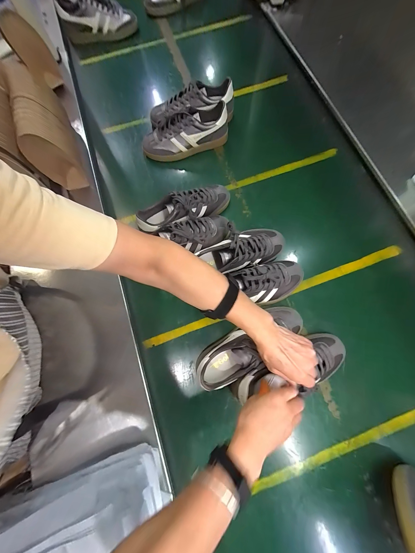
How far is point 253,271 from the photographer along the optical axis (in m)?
0.43

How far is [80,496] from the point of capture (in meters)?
0.31

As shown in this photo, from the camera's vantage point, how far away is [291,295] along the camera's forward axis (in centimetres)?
49.6

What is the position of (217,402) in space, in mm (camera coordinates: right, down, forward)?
(24, 288, 447)

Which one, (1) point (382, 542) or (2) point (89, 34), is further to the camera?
(2) point (89, 34)

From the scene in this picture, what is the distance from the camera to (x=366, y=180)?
571mm

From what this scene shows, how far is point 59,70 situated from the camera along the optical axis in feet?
2.14

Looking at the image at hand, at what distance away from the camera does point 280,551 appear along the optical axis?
38.7cm

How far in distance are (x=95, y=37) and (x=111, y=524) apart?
137.3 cm

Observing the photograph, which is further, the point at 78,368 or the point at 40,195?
the point at 78,368

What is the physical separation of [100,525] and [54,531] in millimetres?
74

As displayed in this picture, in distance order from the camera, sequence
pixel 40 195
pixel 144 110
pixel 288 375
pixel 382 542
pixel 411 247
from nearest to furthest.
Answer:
pixel 40 195 → pixel 288 375 → pixel 382 542 → pixel 411 247 → pixel 144 110

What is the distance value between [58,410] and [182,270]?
1.495 feet

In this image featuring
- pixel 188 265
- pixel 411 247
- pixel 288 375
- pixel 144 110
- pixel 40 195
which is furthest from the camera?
pixel 144 110

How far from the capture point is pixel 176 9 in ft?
2.51

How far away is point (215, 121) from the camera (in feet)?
1.87

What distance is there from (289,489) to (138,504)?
1.086ft

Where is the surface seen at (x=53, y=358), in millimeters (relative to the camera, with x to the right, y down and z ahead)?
(-370, 198, 468)

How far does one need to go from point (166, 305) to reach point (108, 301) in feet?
1.14

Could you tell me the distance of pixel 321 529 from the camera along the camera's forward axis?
39.0 cm

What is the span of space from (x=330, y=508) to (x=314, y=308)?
407 mm

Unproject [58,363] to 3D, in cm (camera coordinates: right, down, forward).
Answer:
(-36.2, 21.1, 47.2)

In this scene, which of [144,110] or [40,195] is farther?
[144,110]
